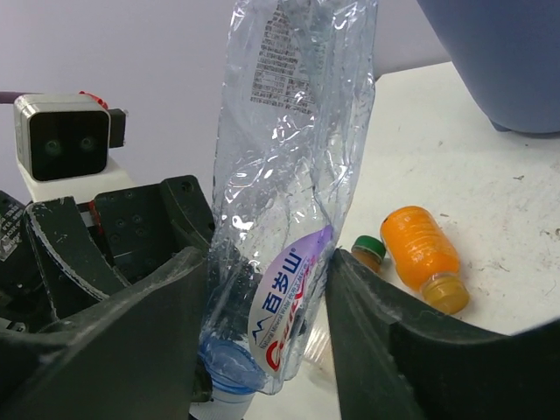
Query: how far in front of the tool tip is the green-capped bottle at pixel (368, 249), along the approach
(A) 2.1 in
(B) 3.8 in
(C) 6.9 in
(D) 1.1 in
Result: (C) 6.9 in
